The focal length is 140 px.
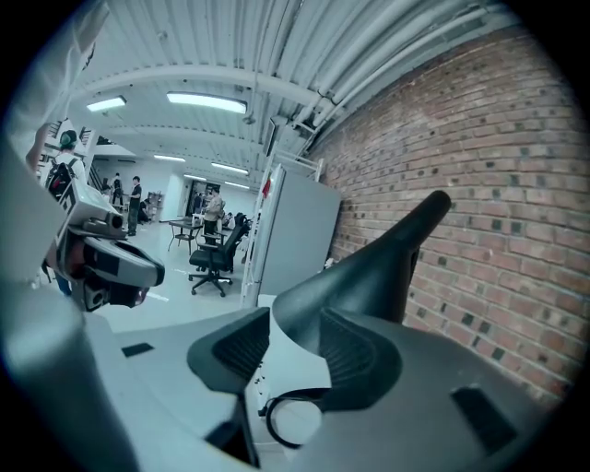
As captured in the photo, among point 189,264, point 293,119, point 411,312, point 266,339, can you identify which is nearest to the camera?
point 266,339

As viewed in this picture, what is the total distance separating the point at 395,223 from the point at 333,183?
2.851 feet

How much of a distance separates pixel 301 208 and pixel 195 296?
170.3cm

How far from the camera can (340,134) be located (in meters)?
1.369

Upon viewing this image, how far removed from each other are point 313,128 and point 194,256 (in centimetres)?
233.8

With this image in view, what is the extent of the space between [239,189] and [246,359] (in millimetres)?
4801

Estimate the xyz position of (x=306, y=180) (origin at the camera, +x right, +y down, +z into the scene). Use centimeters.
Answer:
(8.1, -41.6, 95.9)

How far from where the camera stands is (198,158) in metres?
3.619

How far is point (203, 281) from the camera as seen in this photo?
1.654 m

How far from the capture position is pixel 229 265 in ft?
5.927

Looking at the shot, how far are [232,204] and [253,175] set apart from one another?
114.3 centimetres

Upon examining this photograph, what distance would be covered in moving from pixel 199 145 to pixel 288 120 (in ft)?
9.251

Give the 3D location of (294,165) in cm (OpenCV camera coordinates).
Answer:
(-0.9, -88.8, 159.5)

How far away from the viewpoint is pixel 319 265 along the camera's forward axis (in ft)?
3.709

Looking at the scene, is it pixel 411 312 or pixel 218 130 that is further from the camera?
pixel 218 130

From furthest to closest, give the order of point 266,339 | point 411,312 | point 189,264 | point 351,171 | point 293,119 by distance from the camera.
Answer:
1. point 189,264
2. point 293,119
3. point 351,171
4. point 411,312
5. point 266,339

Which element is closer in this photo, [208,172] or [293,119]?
[293,119]

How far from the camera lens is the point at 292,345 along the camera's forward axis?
1.385ft

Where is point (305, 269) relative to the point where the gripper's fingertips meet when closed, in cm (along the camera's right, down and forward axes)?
(9.0, 20.3, 99.2)

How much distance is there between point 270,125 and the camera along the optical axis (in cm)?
183.0

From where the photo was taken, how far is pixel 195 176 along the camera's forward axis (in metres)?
4.005

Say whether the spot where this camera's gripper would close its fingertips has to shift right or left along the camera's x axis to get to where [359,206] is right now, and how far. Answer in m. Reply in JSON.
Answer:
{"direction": "right", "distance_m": 0.485}

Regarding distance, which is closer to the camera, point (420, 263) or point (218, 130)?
point (420, 263)

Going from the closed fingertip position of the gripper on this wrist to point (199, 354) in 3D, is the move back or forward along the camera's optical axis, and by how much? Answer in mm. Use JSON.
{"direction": "back", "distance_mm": 67}

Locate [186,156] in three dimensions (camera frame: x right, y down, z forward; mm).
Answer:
(-3614, -2720, 3552)

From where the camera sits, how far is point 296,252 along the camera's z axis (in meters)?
1.043

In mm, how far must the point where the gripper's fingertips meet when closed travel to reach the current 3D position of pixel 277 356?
421
